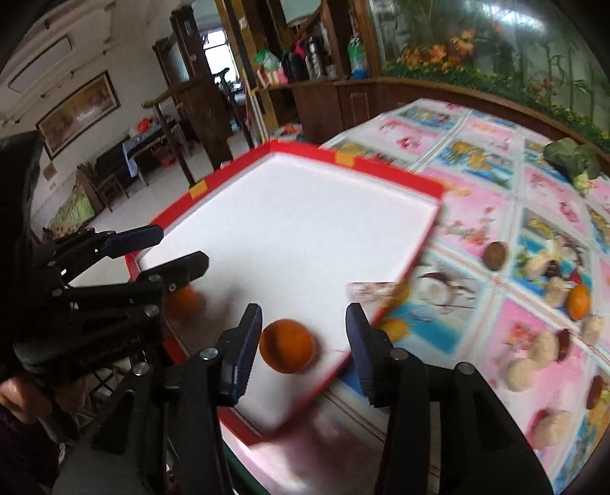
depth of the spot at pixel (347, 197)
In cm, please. About 24.2 cm.
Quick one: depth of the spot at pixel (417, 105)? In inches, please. 18.1 in or so.
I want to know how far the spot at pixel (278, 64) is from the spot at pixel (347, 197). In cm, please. It's about 178.6 cm.
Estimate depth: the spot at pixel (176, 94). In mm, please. 783 mm, roughly.
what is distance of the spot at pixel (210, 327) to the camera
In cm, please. Roughly 16.9 cm from the viewpoint.
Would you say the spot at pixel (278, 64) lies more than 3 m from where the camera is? no
